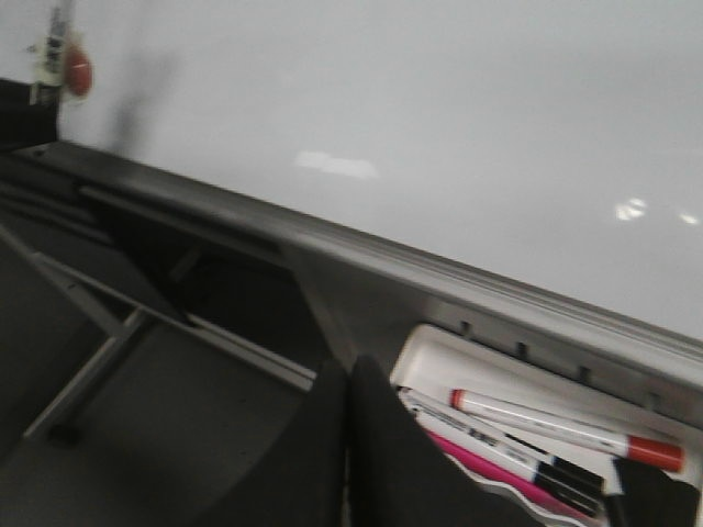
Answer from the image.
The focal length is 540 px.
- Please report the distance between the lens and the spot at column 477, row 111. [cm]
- ~25.0 centimeters
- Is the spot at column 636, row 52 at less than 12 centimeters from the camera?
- no
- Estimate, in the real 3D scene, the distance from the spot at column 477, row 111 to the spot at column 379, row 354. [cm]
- ~32.4 centimeters
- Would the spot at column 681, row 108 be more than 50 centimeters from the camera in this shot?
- no
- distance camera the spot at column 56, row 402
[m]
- ~1.295 meters
